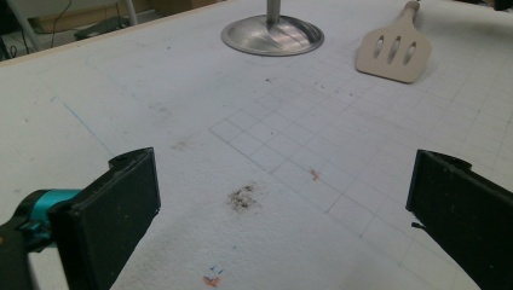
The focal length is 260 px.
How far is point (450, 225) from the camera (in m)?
0.077
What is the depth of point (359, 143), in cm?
21.8
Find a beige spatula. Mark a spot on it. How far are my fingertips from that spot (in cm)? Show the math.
Where the fingertips would meet: pixel (279, 162), depth ≈ 11.4 cm
Beige spatula: pixel (395, 51), depth ≈ 32.3 cm
Ahead = object depth − fingertip depth = 32.3 − 11.4 = 20.9 cm
Right of the fingertips ≈ 16.1 cm
Down from the fingertips ≈ -12.3 cm
Straight-line distance = √(ahead² + right² + down²) = √(20.9² + 16.1² + (-12.3)²) = 29.1 cm
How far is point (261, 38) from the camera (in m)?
0.360
